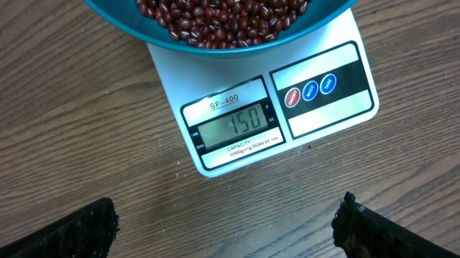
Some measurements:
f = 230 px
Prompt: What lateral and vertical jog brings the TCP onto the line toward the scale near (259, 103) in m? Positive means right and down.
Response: (0.023, -0.011)

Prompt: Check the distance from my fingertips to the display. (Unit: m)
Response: 0.095

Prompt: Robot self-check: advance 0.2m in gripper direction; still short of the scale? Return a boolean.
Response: false

